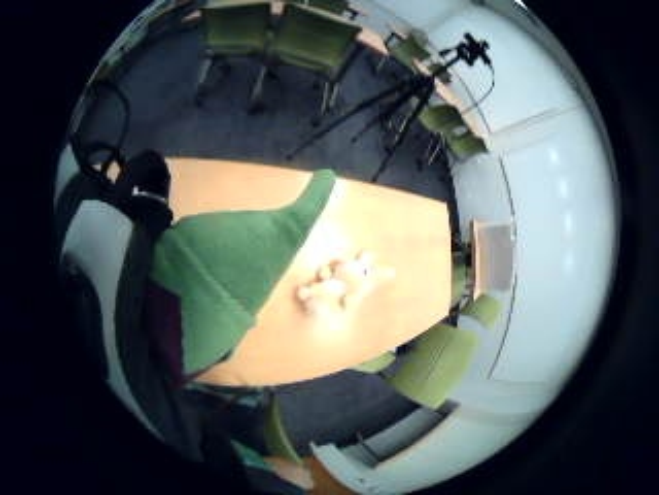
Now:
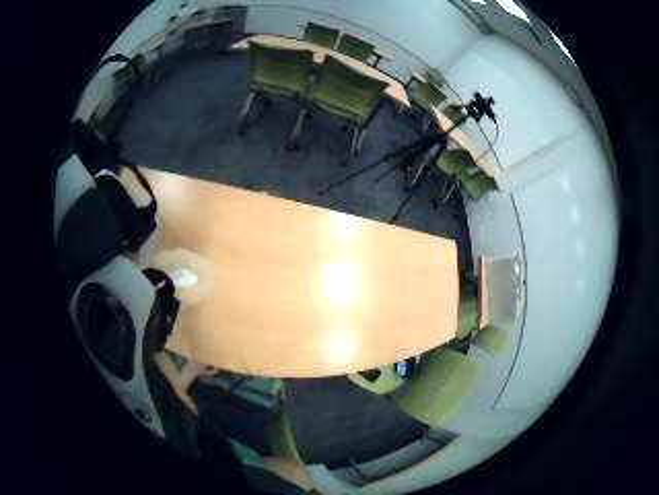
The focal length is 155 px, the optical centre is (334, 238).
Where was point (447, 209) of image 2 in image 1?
[433, 171]
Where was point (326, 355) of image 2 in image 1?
[294, 360]
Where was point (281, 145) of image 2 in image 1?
[244, 111]
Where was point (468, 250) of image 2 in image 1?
[454, 214]
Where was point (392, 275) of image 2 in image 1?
[373, 248]
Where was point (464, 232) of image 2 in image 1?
[450, 195]
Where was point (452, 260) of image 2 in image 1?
[444, 228]
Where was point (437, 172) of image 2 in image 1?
[420, 129]
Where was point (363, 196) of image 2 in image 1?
[339, 158]
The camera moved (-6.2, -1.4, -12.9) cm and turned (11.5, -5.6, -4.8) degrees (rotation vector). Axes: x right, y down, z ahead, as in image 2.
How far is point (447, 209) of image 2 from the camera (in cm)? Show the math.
In image 1: (433, 171)
Lens distortion: too large to triangulate
Estimated depth ≈ 197.4 cm
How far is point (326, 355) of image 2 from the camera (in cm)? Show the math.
In image 1: (294, 360)
Lens distortion: too large to triangulate
Estimated depth ≈ 34.2 cm
